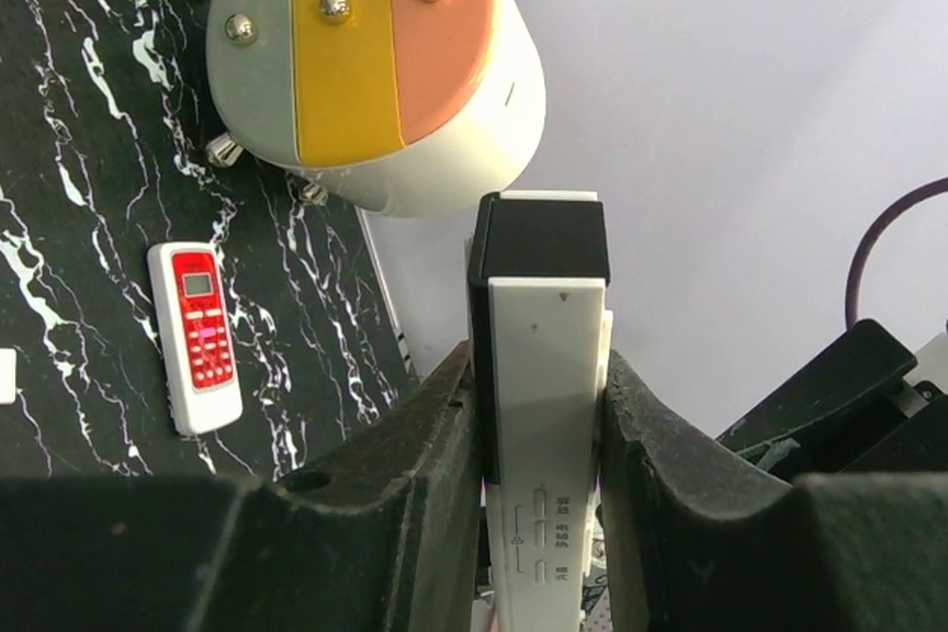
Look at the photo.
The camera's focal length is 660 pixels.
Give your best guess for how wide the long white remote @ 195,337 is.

~1.9 in.

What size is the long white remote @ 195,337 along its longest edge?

~5.3 in.

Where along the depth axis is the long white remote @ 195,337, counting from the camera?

~17.9 in.

